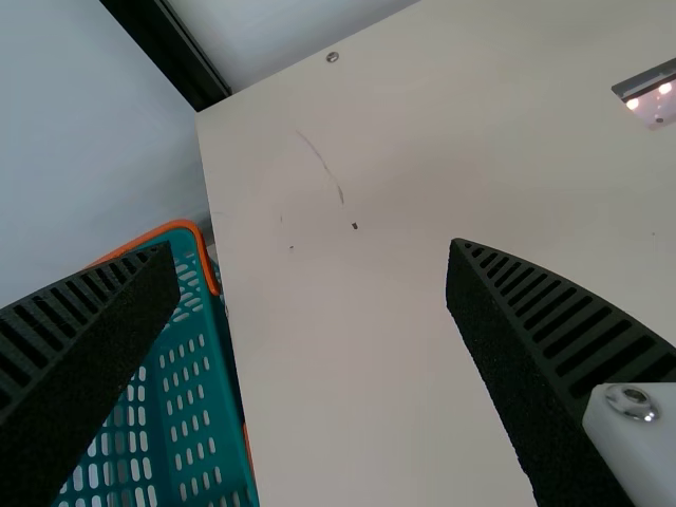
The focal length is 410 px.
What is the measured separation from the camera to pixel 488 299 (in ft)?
0.309

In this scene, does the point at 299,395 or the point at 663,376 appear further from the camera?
the point at 299,395

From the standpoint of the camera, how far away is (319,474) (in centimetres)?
27.8

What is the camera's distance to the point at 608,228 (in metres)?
0.284

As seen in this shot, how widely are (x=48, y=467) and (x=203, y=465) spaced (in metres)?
0.534

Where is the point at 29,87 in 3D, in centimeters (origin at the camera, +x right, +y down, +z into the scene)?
(-32.7, -16.9, 43.2)

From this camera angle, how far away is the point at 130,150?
53.7 centimetres

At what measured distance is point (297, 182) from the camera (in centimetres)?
38.4

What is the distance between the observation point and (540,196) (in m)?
0.308

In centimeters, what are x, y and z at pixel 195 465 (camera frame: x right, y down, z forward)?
(-18.6, 28.5, 53.4)

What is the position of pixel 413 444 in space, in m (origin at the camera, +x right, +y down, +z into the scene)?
(0.049, 0.129, 0.268)

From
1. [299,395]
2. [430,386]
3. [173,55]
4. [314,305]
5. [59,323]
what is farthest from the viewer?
[173,55]

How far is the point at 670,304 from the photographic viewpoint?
0.837 ft

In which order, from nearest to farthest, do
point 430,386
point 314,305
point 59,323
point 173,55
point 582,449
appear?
point 582,449
point 59,323
point 430,386
point 314,305
point 173,55

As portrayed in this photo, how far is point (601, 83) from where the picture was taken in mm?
330

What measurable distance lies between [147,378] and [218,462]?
0.166 metres

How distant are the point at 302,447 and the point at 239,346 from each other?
0.094m

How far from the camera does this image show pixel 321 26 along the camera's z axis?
471mm

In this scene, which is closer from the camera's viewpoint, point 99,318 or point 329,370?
point 99,318

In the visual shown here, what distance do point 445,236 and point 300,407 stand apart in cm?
16.8

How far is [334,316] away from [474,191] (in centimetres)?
14.8

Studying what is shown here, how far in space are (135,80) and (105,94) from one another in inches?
1.53
